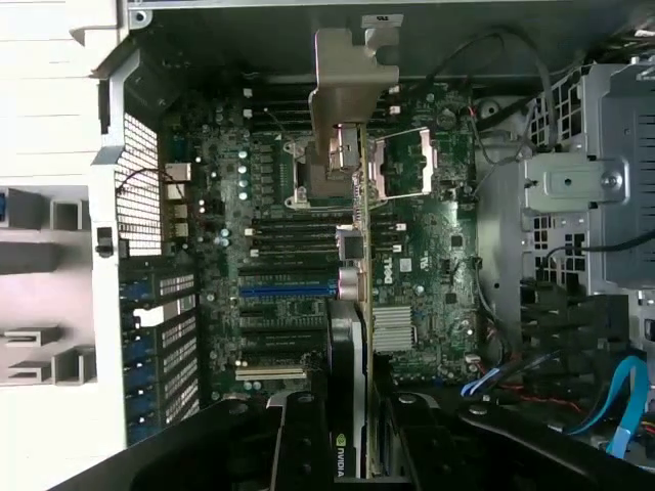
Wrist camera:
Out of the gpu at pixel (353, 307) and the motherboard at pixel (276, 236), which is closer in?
the gpu
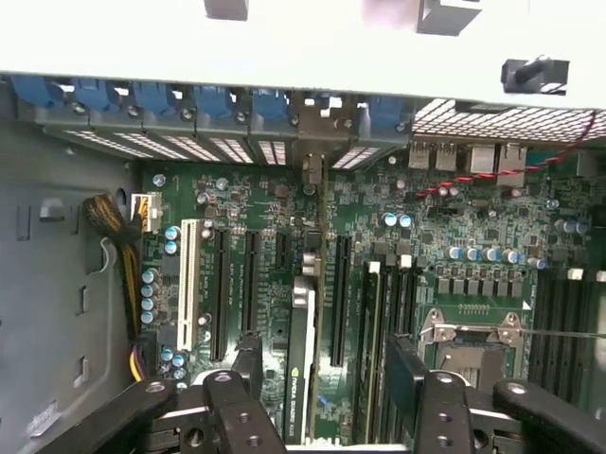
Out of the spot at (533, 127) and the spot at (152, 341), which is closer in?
the spot at (533, 127)
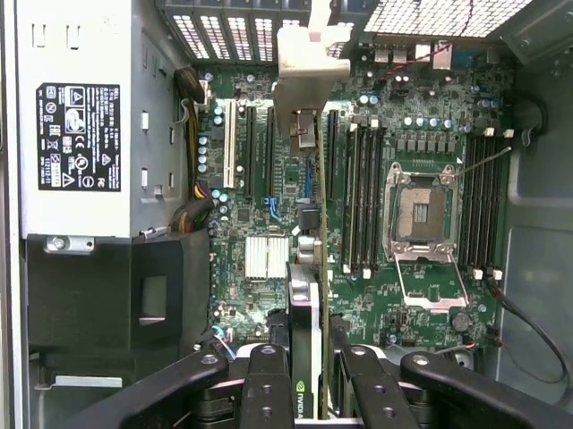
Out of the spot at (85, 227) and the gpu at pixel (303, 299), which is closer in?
the gpu at pixel (303, 299)
